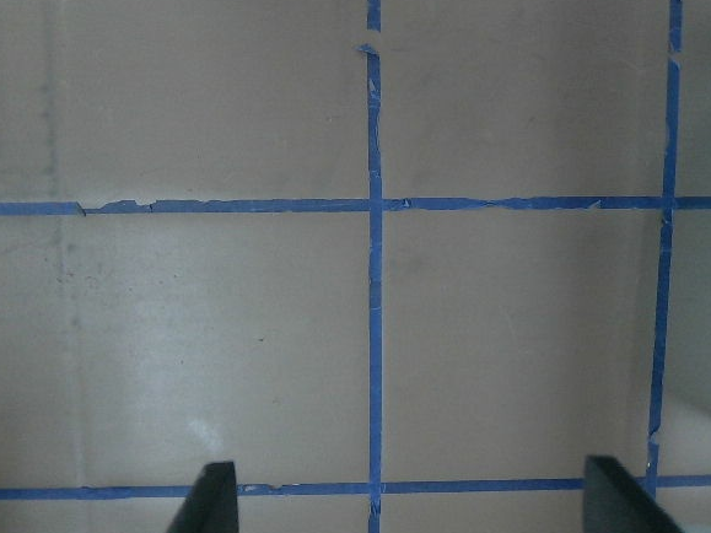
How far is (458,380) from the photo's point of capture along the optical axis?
1.557 feet

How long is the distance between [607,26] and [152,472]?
519mm

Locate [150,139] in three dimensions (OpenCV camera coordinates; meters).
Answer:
(-0.161, -0.100, 0.449)

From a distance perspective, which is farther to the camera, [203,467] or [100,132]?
[203,467]

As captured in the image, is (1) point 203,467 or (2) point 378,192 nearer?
(2) point 378,192

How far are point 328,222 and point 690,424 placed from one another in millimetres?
354

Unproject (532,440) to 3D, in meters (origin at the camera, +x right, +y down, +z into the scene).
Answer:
(0.151, 0.148, 0.482)

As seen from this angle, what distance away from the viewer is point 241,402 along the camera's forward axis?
1.565 feet

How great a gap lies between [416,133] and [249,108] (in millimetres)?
132

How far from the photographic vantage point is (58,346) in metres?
0.47

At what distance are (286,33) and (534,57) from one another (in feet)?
0.64

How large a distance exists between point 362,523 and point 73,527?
0.818ft

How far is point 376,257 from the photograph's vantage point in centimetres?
46.1

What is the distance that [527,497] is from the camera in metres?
0.49

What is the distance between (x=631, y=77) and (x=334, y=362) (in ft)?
1.08

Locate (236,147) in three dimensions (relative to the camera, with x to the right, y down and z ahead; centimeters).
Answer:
(-9.4, -9.4, 44.9)

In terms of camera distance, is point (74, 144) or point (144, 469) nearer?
point (74, 144)

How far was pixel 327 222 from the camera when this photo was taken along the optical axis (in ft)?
1.50

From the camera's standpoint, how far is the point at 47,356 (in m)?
0.47

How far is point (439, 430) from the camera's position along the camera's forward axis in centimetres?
48.1

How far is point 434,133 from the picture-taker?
1.469 feet
